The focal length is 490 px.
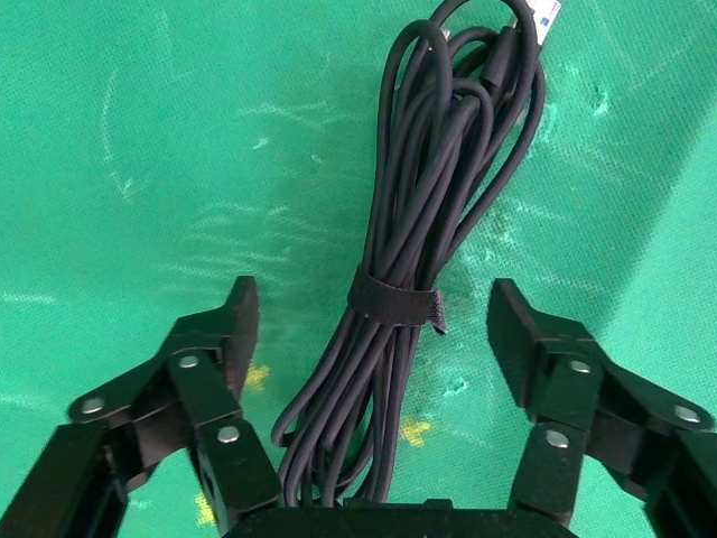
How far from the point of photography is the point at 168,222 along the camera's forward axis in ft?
0.554

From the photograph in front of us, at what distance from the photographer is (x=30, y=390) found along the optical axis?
18.2cm

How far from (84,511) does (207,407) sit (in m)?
0.027

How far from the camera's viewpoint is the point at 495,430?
18.5cm

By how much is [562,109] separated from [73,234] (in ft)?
0.566

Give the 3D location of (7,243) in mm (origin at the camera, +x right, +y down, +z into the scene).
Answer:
(-126, -9, 170)

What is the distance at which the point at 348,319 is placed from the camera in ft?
0.508

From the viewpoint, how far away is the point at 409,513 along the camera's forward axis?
71mm

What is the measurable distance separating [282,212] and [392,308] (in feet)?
0.172

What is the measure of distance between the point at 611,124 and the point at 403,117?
0.235 feet

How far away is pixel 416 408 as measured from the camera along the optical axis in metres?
0.183

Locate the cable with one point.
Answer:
[431,191]

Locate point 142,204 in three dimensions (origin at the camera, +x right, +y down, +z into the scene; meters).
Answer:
(-0.075, -0.022, 0.168)

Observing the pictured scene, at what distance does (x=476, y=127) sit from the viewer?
14.2 cm

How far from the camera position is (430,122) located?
0.141 m
